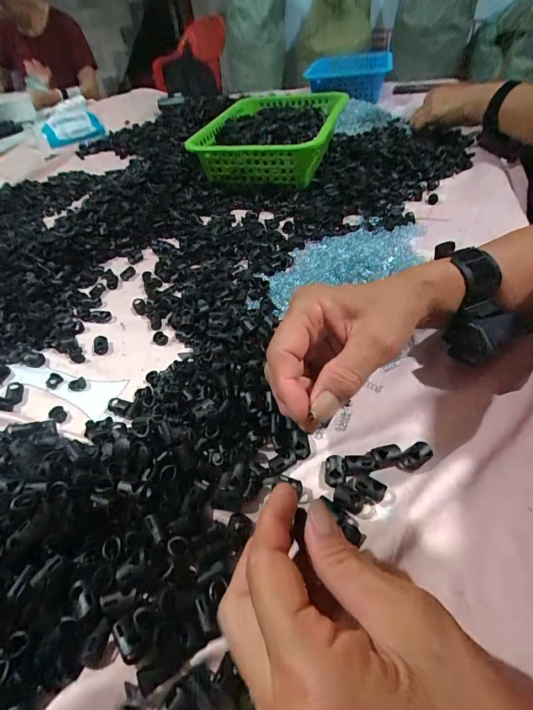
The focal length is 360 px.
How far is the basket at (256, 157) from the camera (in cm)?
65.1
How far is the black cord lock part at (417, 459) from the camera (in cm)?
25.0
